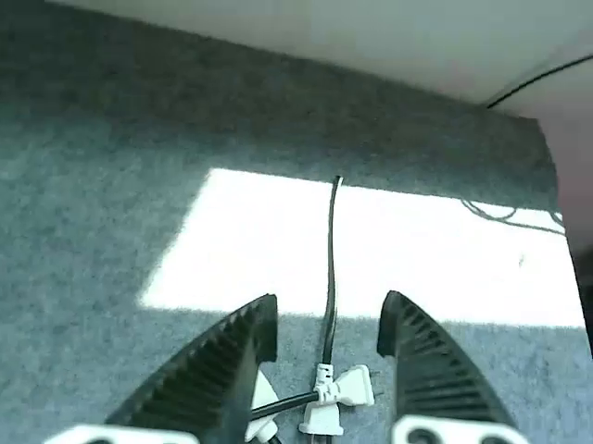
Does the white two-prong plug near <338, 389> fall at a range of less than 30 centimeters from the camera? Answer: yes
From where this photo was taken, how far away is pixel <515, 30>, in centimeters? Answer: about 30.8 centimeters
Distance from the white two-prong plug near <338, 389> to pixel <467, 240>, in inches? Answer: about 6.7 inches
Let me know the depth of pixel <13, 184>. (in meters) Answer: about 0.227 meters
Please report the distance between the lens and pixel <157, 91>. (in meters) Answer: about 0.276 meters
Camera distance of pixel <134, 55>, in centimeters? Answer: about 27.7 centimeters
